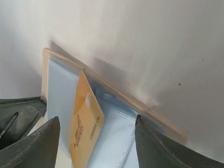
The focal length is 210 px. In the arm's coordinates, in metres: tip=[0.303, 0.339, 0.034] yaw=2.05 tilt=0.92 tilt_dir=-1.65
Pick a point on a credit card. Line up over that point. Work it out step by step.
Credit card: at (87, 125)
Going straight down, the gripper lands at: (102, 119)
Offset right in the picture: about -0.015 m
Offset up in the picture: about -0.011 m
Picture right, in the arm's axes = (cos(yaw), sin(yaw)) = (cos(2.05), sin(2.05)) = (-0.461, 0.887)
Picture up, in the arm's axes = (-sin(yaw), cos(yaw)) = (-0.887, -0.461)
Move = offset right * picture right + offset up * picture up = -0.015 * (-0.461, 0.887) + (-0.011) * (-0.887, -0.461) = (0.017, -0.008) m
Target = tip + move = (0.303, 0.339) + (0.017, -0.008) = (0.320, 0.331) m
Length of the move = sqrt(0.017^2 + (-0.008)^2) = 0.019 m
Already lined up (within 0.02 m)? 0.019 < 0.02, so yes
